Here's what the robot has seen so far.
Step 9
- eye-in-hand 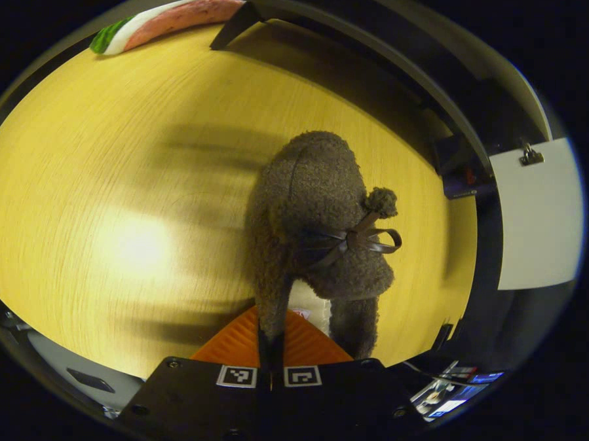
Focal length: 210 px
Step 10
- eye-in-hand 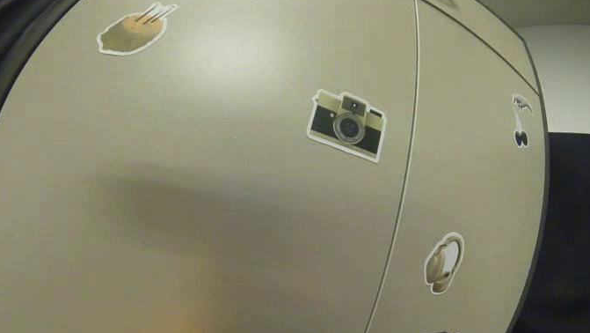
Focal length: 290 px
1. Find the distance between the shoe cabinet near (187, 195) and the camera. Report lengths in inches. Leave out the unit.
4.5
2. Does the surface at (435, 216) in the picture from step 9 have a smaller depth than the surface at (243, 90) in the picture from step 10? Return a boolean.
false
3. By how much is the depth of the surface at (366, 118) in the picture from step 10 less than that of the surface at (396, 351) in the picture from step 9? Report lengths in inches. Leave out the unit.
2.6
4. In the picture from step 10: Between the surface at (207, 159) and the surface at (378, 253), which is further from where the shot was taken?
surface at (378, 253)
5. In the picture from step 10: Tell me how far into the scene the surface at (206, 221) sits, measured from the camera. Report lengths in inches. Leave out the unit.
4.6
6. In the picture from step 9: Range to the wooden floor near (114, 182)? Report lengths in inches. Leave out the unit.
4.3
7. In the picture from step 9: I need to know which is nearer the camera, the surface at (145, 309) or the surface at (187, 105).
surface at (145, 309)
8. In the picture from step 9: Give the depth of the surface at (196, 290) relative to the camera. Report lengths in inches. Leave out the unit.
5.1
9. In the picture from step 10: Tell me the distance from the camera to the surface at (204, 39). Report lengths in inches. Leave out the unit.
4.8
